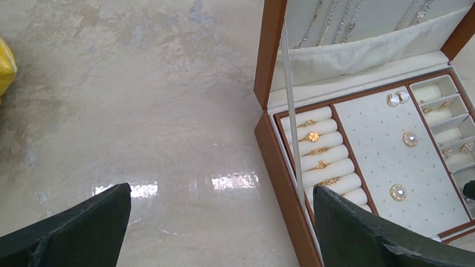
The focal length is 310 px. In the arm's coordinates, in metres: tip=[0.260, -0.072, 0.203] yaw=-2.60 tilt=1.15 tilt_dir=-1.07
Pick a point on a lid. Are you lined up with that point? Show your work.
Lid: pixel (363, 6)
Going straight down, the gripper lands at: (209, 218)
Gap right in the image ≈ 0.119 m
Gap up in the image ≈ 0.161 m
Image right, in the arm's axes = (cos(yaw), sin(yaw)) = (cos(-2.60), sin(-2.60)) = (-0.857, -0.516)
Image up, in the arm's axes = (-sin(yaw), cos(yaw)) = (0.516, -0.857)
Move = gap right × image right + gap up × image up = 0.119 × (-0.857, -0.516) + 0.161 × (0.516, -0.857) = (-0.019, -0.199) m
Target = tip + move = (0.260, -0.072) + (-0.019, -0.199) = (0.241, -0.271) m
Length of the move = √((-0.019)² + (-0.199)²) = 0.200 m
Lined up (within 0.02 m)? 0.200 ≥ 0.02, so no
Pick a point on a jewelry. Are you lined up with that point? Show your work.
Jewelry: pixel (311, 136)
Going straight down, the gripper lands at: (209, 218)
Gap right in the image ≈ 0.094 m
Gap up in the image ≈ 0.072 m
Image right, in the arm's axes = (cos(yaw), sin(yaw)) = (cos(-2.60), sin(-2.60)) = (-0.857, -0.516)
Image up, in the arm's axes = (-sin(yaw), cos(yaw)) = (0.516, -0.857)
Move = gap right × image right + gap up × image up = 0.094 × (-0.857, -0.516) + 0.072 × (0.516, -0.857) = (-0.043, -0.110) m
Target = tip + move = (0.260, -0.072) + (-0.043, -0.110) = (0.217, -0.182) m
Length of the move = √((-0.043)² + (-0.110)²) = 0.118 m
Lined up (within 0.02 m)? 0.118 ≥ 0.02, so no
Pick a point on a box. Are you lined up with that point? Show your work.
Box: pixel (374, 21)
Going straight down, the gripper lands at: (209, 218)
Gap right in the image ≈ 0.137 m
Gap up in the image ≈ 0.162 m
Image right, in the arm's axes = (cos(yaw), sin(yaw)) = (cos(-2.60), sin(-2.60)) = (-0.857, -0.516)
Image up, in the arm's axes = (-sin(yaw), cos(yaw)) = (0.516, -0.857)
Move = gap right × image right + gap up × image up = 0.137 × (-0.857, -0.516) + 0.162 × (0.516, -0.857) = (-0.034, -0.210) m
Target = tip + move = (0.260, -0.072) + (-0.034, -0.210) = (0.226, -0.282) m
Length of the move = √((-0.034)² + (-0.210)²) = 0.213 m
Lined up (within 0.02 m)? 0.213 ≥ 0.02, so no
